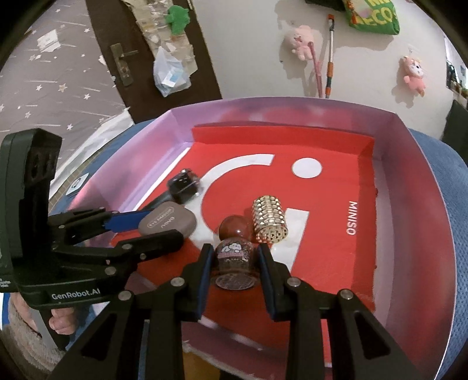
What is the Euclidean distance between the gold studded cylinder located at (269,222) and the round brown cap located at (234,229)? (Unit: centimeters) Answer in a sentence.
The straight-line distance between the gold studded cylinder located at (269,222) and the round brown cap located at (234,229) is 2.5 centimeters.
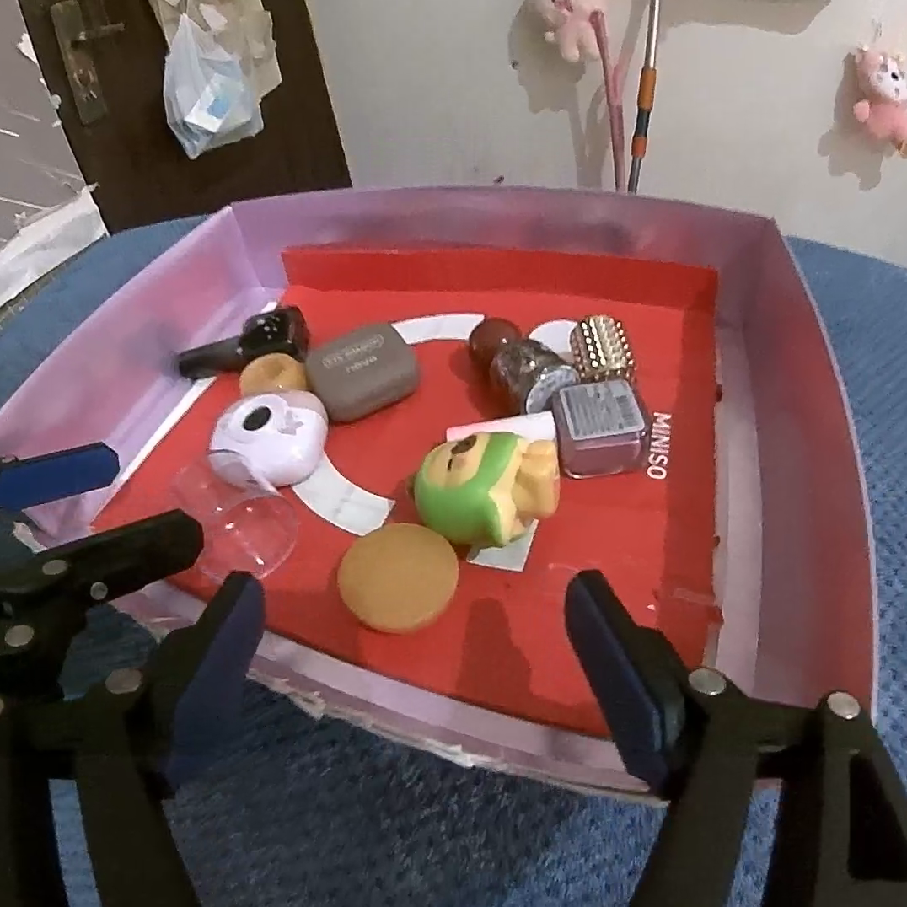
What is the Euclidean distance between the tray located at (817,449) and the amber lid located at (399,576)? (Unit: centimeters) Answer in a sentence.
The straight-line distance between the tray located at (817,449) and the amber lid located at (399,576) is 13.5 centimeters.
